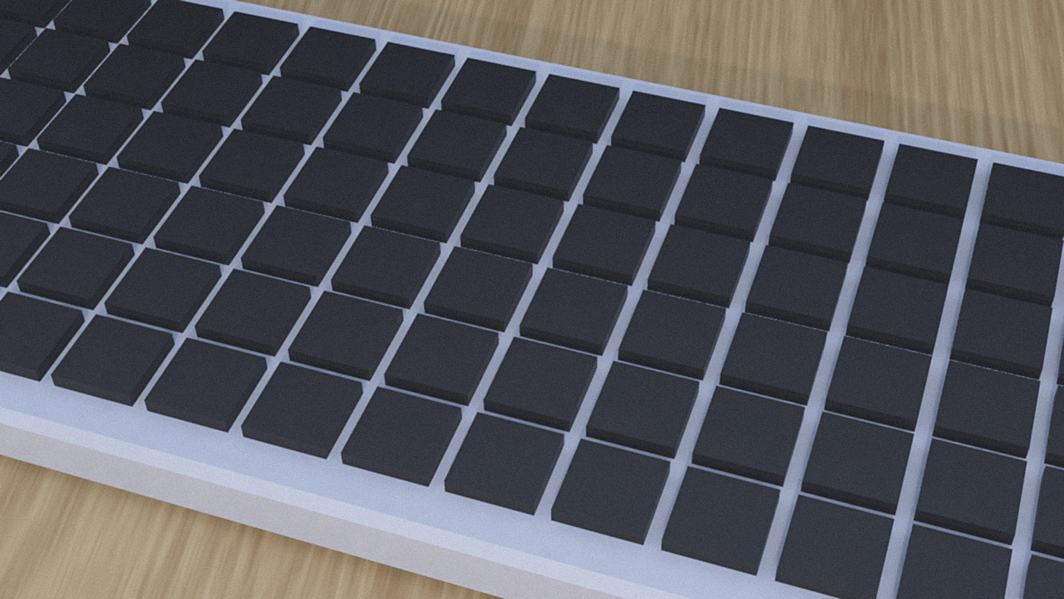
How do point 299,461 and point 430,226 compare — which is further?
point 430,226

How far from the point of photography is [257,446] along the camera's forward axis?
27.7cm

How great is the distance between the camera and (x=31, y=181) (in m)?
0.323

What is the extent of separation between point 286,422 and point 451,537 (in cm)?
3.7

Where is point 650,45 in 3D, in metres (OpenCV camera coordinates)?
(0.028, -0.061, 0.379)

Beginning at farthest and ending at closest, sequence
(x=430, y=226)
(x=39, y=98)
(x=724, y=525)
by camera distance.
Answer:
(x=39, y=98) > (x=430, y=226) > (x=724, y=525)

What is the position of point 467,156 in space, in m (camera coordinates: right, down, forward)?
(-0.013, -0.029, 0.326)

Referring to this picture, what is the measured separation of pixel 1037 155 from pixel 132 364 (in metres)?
0.198

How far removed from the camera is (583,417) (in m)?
0.280

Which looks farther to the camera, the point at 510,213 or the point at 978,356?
the point at 510,213

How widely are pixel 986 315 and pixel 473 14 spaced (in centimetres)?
15.6

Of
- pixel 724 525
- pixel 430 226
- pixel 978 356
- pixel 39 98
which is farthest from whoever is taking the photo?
pixel 39 98

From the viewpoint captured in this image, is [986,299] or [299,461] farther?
[986,299]

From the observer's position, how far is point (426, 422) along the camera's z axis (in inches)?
10.87

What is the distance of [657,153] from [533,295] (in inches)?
1.97

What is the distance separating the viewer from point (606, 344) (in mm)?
292

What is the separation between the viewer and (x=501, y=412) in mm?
280

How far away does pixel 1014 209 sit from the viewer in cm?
31.2

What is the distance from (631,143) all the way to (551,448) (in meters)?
0.083

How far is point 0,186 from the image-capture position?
0.322m

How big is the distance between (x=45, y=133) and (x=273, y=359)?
8.3 cm

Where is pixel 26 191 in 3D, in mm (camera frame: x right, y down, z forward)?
(-102, -22, 321)

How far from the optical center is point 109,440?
0.915 feet
